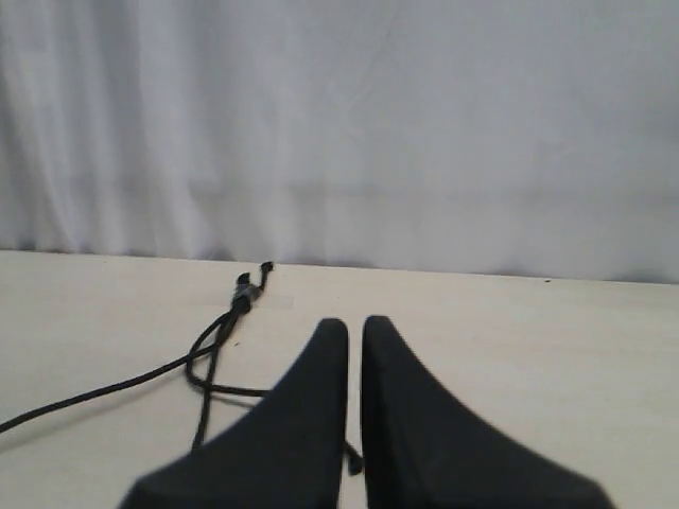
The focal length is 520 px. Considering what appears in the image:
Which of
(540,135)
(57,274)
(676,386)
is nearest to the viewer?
(676,386)

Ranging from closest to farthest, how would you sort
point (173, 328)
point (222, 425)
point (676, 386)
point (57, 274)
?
point (222, 425), point (676, 386), point (173, 328), point (57, 274)

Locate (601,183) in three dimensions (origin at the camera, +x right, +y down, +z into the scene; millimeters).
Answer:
(330, -62, 663)

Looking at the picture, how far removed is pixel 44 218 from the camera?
2.699ft

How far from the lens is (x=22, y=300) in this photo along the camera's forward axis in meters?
0.685

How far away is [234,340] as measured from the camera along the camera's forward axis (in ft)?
1.907

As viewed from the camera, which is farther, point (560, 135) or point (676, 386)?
point (560, 135)

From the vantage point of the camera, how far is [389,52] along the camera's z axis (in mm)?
651

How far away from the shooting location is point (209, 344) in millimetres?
575

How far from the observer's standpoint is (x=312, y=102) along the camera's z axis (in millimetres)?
692

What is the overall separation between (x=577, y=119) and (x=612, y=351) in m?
0.277

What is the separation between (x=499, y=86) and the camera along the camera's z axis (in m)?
0.642

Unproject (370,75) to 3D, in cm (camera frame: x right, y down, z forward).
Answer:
(4.1, -20.0, 66.6)

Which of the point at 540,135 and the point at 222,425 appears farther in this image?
the point at 540,135

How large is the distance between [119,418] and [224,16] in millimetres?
487

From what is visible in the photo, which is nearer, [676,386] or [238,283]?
[676,386]

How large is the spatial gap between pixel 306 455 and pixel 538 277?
71.2 centimetres

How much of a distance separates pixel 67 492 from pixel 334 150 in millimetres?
483

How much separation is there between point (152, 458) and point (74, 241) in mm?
520

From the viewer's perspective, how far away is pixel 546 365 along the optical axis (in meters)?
0.526

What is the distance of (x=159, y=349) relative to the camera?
569 millimetres

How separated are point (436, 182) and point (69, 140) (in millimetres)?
533

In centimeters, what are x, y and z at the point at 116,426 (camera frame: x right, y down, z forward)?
(-19.3, 16.8, 45.8)
